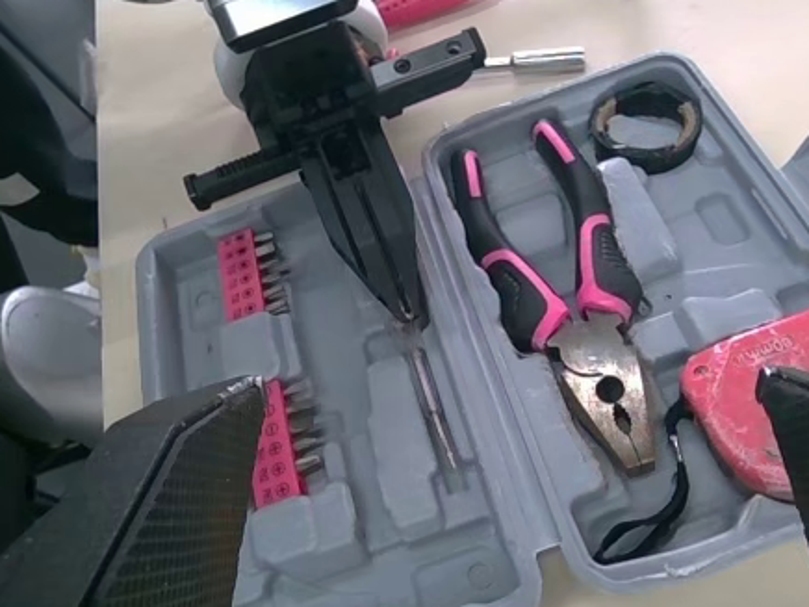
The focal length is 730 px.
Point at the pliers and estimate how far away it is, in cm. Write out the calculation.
Position in the image: (598, 368)
Edge pixels: (506, 330), (635, 278)
Size in the image = √((635 - 506)² + (330 - 278)²) = 139 px
True size ≈ 4.8 cm
Depth = focal length · true size / size in the image = 730 · 4.8 / 139 = 25.2 cm
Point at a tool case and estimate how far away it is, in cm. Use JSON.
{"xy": [385, 572], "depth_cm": 23.5}
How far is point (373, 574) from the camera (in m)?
0.235
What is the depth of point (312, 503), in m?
0.235
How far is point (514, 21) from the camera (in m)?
0.382
